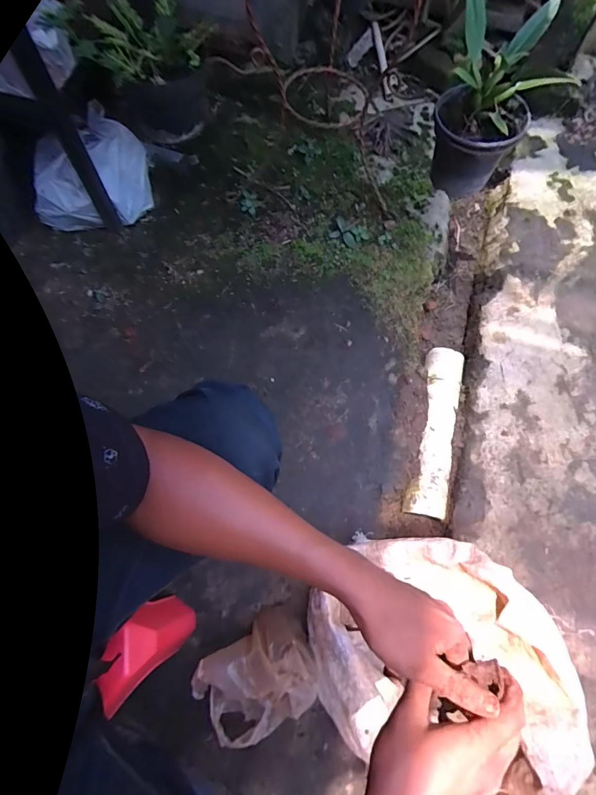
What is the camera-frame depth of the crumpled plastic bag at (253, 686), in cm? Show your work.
Edges: (195, 699), (304, 633)
Physical span across the line of sight ≈ 19.8 cm
Span in the image = √((304 − 195)² + (699 − 633)²) = 127 px
Focal length ≈ 410 px
Distance = focal length × physical span / span in the image = 410 × 19.8 / 127 = 63.9 cm
